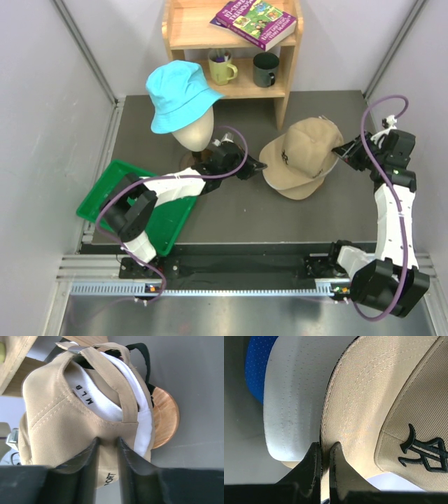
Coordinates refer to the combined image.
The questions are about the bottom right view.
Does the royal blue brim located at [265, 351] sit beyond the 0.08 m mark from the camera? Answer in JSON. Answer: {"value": true}
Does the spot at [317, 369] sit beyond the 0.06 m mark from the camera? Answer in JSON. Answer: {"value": true}
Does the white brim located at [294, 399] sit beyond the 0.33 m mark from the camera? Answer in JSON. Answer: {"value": false}
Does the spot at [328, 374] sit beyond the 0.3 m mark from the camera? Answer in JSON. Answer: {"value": false}
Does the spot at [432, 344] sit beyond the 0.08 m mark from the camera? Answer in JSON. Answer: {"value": true}
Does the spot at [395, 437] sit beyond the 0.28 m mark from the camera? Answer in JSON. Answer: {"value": false}
